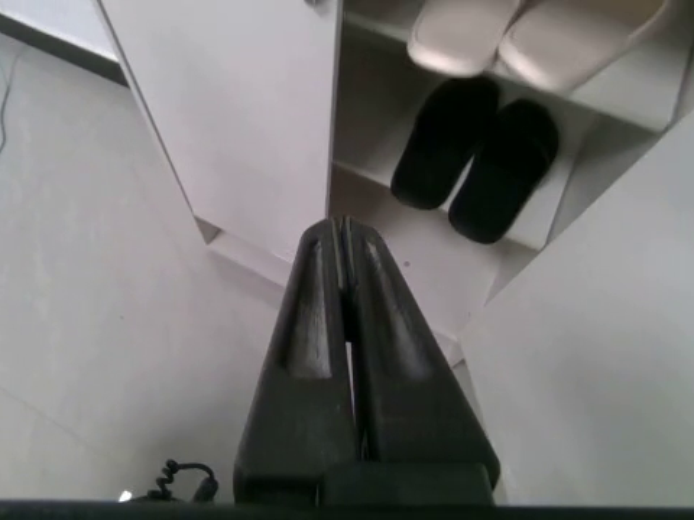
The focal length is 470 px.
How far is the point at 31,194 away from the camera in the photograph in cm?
110.5

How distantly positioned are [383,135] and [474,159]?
14.5 cm

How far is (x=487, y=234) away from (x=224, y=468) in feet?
2.105

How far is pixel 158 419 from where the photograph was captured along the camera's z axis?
90.9cm

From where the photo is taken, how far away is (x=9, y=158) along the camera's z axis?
1.146m

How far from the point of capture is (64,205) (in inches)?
43.07

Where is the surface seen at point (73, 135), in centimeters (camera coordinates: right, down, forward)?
(-71.7, -32.8, 117.5)

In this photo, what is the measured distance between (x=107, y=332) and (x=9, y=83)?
0.831 metres

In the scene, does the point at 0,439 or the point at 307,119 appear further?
the point at 0,439

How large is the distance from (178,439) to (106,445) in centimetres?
14.3

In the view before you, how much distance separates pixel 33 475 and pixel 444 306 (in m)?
0.848

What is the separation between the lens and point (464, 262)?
91.4 centimetres

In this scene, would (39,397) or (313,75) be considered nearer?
(313,75)

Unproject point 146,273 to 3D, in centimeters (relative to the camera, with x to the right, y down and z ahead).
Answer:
(-45.1, 3.0, 102.9)

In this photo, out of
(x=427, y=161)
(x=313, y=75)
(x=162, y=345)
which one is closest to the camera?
(x=313, y=75)

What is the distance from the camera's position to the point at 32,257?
1.035 meters

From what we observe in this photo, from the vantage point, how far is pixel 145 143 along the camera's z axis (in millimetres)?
1164

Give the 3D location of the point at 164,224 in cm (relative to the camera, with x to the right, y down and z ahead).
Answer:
(-43.1, -8.4, 107.9)

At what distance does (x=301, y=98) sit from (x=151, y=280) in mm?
725

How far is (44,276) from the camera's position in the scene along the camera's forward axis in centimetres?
101.8

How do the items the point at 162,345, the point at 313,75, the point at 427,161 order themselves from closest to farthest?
the point at 313,75 → the point at 427,161 → the point at 162,345

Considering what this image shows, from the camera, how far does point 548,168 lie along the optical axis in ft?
2.139

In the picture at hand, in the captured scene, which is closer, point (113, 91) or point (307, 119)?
point (307, 119)
